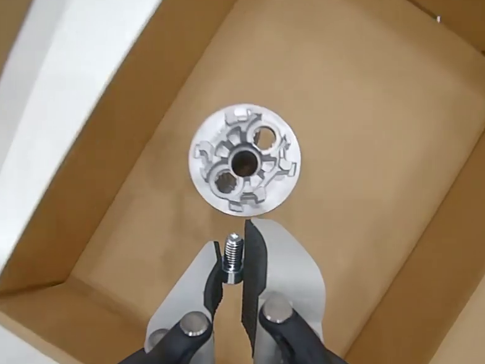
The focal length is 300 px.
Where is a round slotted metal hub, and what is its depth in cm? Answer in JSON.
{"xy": [244, 157], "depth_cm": 15.4}
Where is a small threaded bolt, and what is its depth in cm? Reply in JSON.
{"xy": [233, 248], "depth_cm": 11.7}
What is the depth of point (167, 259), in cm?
20.7
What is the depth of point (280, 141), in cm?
15.3
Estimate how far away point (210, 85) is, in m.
0.20
